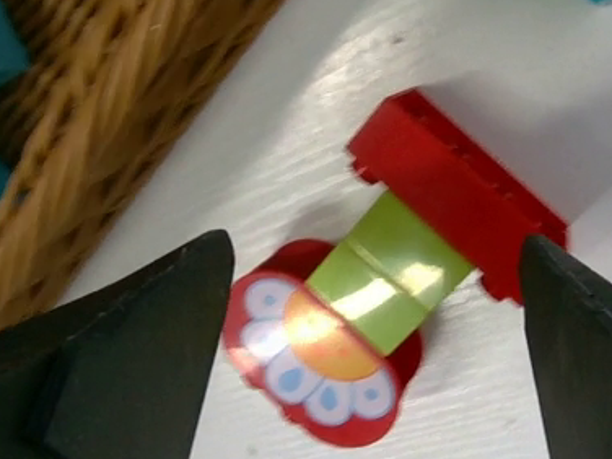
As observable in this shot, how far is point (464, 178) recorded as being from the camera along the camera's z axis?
0.16m

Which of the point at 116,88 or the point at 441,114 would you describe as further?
the point at 441,114

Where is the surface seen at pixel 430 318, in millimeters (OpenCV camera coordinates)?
(41, 29, 210)

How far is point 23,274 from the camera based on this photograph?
18.8 centimetres

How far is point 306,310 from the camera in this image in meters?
0.19

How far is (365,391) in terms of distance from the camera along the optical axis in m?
0.19

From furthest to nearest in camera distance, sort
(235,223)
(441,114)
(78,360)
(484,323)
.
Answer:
(235,223) → (484,323) → (441,114) → (78,360)

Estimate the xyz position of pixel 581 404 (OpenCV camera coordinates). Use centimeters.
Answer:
(4.3, 2.8, 9.8)

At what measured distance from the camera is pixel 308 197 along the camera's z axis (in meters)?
0.21

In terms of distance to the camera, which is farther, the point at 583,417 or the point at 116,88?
the point at 116,88

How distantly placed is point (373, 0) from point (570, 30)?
59mm

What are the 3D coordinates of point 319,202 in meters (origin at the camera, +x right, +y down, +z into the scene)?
(0.005, -0.009, 0.213)

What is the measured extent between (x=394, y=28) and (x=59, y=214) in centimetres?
10.6

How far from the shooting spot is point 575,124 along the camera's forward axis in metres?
0.17

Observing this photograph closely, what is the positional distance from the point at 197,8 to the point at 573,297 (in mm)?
104

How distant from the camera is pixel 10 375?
0.08 meters

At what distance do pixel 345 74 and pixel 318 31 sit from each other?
16mm

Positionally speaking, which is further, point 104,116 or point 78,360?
point 104,116

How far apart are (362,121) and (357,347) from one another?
0.226 feet

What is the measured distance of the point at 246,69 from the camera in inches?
8.22

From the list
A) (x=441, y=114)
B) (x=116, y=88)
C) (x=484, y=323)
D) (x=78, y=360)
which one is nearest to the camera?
(x=78, y=360)

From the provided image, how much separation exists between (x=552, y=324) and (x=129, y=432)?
0.07 meters

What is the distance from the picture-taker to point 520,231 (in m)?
0.16
